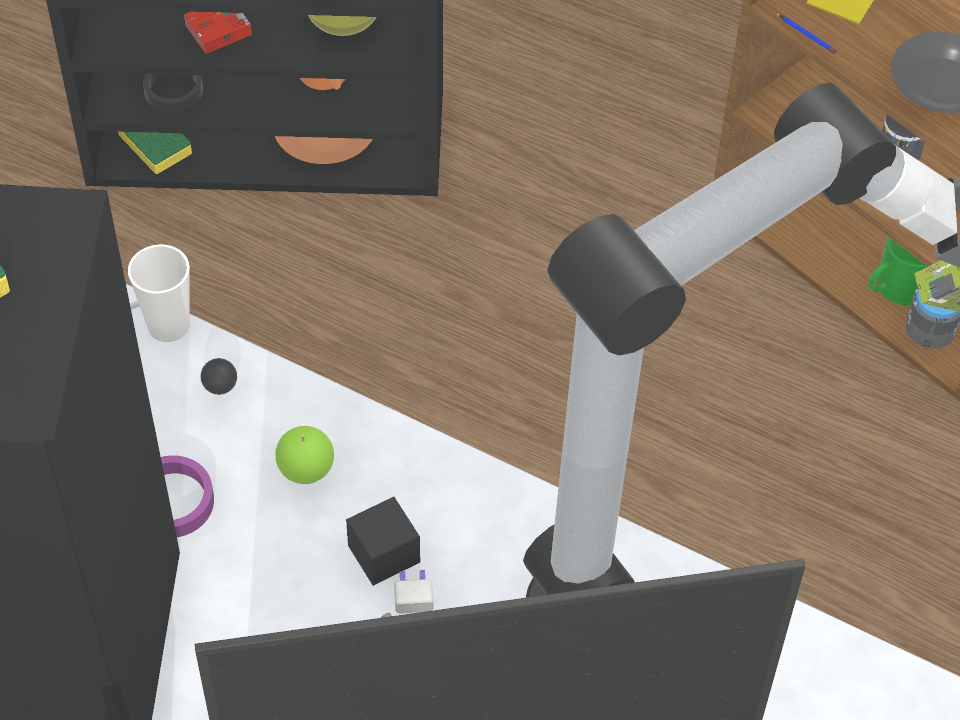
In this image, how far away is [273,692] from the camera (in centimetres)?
196.9

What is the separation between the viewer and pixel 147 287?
100.97 inches

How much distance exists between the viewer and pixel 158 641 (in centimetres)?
231.6

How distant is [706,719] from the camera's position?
7.133 ft

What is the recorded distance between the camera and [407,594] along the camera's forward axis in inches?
93.20

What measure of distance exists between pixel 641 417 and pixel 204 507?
1090 mm

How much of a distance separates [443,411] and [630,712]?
1275 millimetres

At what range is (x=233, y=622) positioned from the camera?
7.786ft

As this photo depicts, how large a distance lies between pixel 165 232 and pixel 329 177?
0.286m

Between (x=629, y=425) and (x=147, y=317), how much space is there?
0.741m

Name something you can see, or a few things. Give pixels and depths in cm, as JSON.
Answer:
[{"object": "ball", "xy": [218, 376], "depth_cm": 251.1}, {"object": "plug", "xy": [413, 594], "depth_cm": 236.7}]

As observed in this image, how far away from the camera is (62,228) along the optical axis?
1.872m

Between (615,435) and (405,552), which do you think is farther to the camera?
(405,552)

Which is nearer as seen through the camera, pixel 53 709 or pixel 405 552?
pixel 53 709

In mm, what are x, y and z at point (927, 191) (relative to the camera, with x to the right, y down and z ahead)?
(457, -172, 2211)

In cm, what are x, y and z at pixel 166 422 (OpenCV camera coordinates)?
(-36.5, 7.3, 252.0)

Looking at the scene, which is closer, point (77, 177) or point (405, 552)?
point (405, 552)

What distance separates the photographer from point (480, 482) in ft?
8.136
